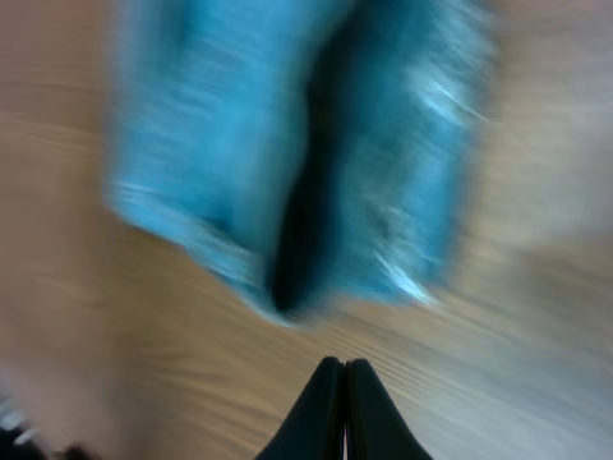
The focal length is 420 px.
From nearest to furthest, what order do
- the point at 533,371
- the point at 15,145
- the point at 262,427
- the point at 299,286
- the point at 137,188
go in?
the point at 533,371 → the point at 299,286 → the point at 262,427 → the point at 137,188 → the point at 15,145

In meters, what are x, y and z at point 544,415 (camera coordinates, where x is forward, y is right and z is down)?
(0.183, 0.111, 0.087)

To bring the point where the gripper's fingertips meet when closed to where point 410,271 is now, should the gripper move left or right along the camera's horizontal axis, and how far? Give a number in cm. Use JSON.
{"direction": "right", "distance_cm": 4.7}

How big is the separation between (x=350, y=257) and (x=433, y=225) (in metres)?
0.053

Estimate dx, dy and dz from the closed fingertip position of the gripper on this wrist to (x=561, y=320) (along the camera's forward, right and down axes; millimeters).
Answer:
(80, 105, 6)

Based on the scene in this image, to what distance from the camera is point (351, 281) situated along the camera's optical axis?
23.9cm

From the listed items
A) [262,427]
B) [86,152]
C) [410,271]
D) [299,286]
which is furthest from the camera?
[86,152]

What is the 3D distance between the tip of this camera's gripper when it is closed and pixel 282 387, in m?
0.209

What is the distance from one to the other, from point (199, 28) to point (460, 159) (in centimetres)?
20.6

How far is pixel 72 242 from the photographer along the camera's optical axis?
0.458 m

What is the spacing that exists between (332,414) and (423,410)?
0.180 m

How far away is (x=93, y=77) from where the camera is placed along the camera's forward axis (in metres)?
0.396

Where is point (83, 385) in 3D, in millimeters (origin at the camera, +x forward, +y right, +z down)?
(482, -246, 172)

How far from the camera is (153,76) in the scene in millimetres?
333

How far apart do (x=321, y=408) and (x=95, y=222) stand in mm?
413

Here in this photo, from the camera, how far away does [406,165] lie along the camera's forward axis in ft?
0.683

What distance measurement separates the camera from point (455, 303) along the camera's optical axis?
0.205m

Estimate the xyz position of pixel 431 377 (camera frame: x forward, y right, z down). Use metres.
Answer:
(0.218, 0.067, 0.079)

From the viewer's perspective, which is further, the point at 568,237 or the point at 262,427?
the point at 262,427

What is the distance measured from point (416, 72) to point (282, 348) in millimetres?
192

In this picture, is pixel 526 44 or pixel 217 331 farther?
pixel 217 331

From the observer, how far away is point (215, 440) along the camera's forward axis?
34.3 centimetres

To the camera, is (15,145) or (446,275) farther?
(15,145)

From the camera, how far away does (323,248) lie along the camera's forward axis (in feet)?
0.808

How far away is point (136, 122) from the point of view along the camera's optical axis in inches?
14.13

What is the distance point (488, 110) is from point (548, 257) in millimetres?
73

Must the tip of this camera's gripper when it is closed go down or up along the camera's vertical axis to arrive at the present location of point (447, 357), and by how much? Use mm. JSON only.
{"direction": "down", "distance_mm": 32}
